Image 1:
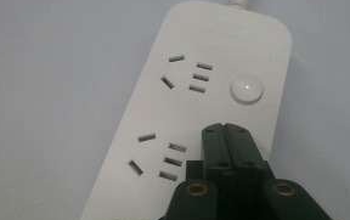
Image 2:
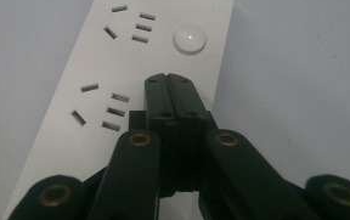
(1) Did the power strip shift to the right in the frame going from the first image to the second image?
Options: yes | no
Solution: no
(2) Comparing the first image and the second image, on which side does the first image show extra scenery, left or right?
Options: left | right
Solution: left
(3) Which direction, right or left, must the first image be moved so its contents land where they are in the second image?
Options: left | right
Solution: left
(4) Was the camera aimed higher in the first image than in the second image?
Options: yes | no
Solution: yes
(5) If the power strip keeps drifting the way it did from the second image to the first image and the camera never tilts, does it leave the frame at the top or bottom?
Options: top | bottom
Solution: bottom
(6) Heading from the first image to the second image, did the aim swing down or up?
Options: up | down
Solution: down
